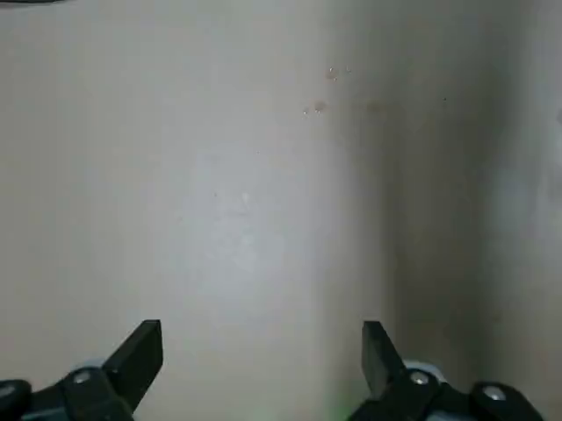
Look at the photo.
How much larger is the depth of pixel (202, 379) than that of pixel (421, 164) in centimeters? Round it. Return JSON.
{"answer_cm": 12}
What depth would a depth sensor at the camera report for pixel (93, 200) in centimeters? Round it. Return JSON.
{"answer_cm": 59}
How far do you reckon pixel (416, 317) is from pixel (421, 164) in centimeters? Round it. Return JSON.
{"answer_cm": 27}
